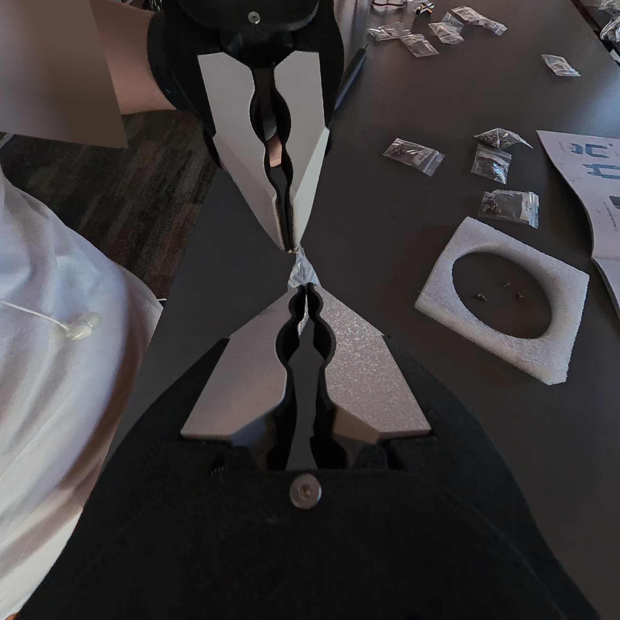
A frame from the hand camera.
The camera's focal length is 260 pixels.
Between the point at (460, 416) and the point at (106, 418), the object deeper in the scene is the point at (106, 418).
Comparing the point at (600, 448) with the point at (195, 509), the nearer to the camera is the point at (195, 509).
The point at (532, 299) sits 235mm from the camera.
Relative to the camera, the point at (208, 191) sits at a depth of 269mm.
